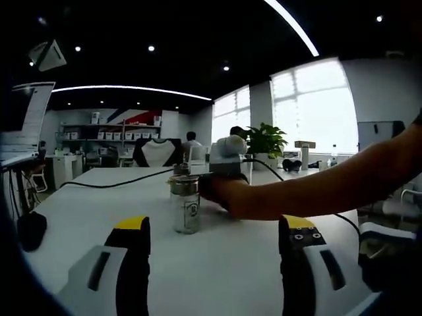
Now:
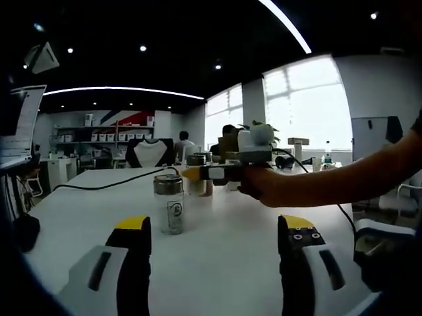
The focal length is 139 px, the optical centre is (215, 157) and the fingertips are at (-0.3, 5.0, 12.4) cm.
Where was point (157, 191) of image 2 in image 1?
[173, 191]
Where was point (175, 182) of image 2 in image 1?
[192, 183]
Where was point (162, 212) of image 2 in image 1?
[178, 212]
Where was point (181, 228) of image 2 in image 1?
[196, 228]
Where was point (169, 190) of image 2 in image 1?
[185, 191]
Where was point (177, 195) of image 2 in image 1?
[194, 196]
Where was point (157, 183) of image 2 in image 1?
[174, 183]
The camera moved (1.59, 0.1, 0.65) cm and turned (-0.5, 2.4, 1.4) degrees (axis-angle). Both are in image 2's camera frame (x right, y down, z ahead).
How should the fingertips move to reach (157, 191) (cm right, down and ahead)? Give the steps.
Match in image 1: (173, 191)
Lens distortion: too large to triangulate
Depth by eye ~ 17.7 cm
Right of the camera ~ -8.1 cm
Down from the camera ~ 4.8 cm
From the fingertips = (right, down, depth) - fingertips = (-8.1, 4.8, 17.7) - (-0.3, 5.0, 12.4) = (-7.8, -0.2, 5.3) cm
Is that point where the fingertips would close? no
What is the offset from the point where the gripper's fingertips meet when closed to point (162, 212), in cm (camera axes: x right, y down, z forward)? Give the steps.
Match in image 1: (178, 212)
Lens distortion: too large to triangulate
Depth by eye ~ 17.7 cm
Right of the camera ~ -7.6 cm
Down from the camera ~ 7.8 cm
From the fingertips = (right, down, depth) - fingertips = (-7.6, 7.8, 17.7) - (-0.3, 5.0, 12.4) = (-7.3, 2.8, 5.3) cm
Is that point where the fingertips would close? no
